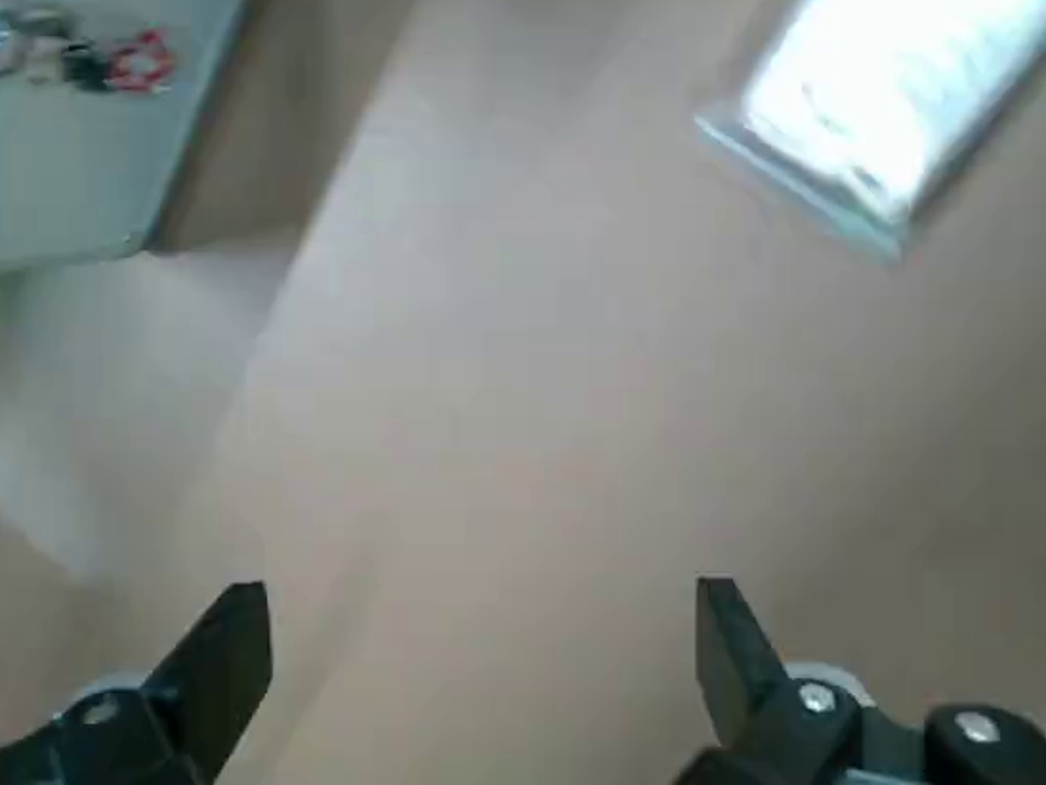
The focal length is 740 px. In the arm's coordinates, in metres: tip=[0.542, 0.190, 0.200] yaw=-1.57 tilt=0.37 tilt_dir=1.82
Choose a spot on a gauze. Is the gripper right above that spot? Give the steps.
Gauze: at (907, 37)
Spot straight below the gripper: (667, 364)
Error right in the picture ≈ 0.087 m
Error up in the picture ≈ 0.133 m
Picture right, in the arm's axes = (cos(yaw), sin(yaw)) = (cos(-1.57), sin(-1.57)) = (0.001, -1.000)
Picture up, in the arm's axes = (-sin(yaw), cos(yaw)) = (1.000, 0.001)
Move = error right * picture right + error up * picture up = 0.087 * (0.001, -1.000) + 0.133 * (1.000, 0.001) = (0.133, -0.087) m
Target = tip + move = (0.542, 0.190) + (0.133, -0.087) = (0.675, 0.103) m
Distance to move = sqrt(0.133^2 + (-0.087)^2) = 0.159 m
Lined up (within 0.02 m)? 0.159 >= 0.02, so no
